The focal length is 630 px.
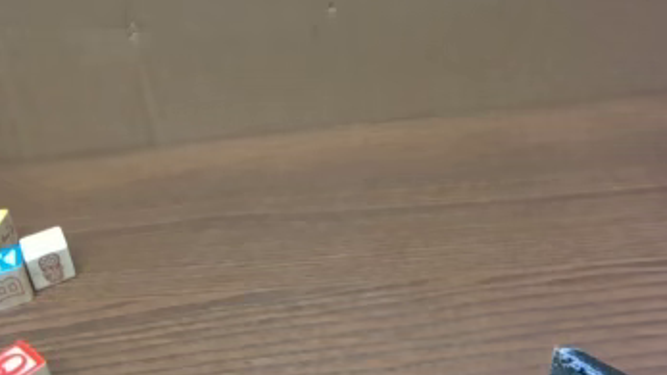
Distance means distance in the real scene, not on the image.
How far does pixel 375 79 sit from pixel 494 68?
113mm

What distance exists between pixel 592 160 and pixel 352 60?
225 mm

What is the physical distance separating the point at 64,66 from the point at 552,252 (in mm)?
468

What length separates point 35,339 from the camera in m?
0.386

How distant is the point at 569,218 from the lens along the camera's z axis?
1.529 feet

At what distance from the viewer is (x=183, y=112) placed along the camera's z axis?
0.621m

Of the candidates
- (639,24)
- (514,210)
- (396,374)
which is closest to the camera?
(396,374)

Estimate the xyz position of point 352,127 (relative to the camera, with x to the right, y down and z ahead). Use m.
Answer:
(0.017, -0.060, 0.634)

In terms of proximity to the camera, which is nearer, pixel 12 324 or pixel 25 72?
pixel 12 324

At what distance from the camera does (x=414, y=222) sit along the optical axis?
18.69 inches

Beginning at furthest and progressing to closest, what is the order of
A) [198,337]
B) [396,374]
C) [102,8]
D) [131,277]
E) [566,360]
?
[102,8] > [131,277] > [198,337] > [396,374] > [566,360]

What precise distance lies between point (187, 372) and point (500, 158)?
1.064 ft

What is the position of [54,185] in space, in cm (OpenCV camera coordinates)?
(-27.2, -0.1, 57.8)

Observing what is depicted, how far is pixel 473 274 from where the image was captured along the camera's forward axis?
1.372ft

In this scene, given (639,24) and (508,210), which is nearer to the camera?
(508,210)

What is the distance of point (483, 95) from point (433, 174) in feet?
0.458

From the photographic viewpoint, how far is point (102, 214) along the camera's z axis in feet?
1.709

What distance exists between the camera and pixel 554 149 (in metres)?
0.557

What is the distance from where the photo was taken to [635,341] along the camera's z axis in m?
0.360

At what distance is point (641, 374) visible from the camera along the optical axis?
13.40 inches

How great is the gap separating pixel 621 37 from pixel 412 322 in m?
0.387

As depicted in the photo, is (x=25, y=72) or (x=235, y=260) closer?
(x=235, y=260)

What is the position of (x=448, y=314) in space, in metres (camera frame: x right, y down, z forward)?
(0.066, 0.074, 0.387)
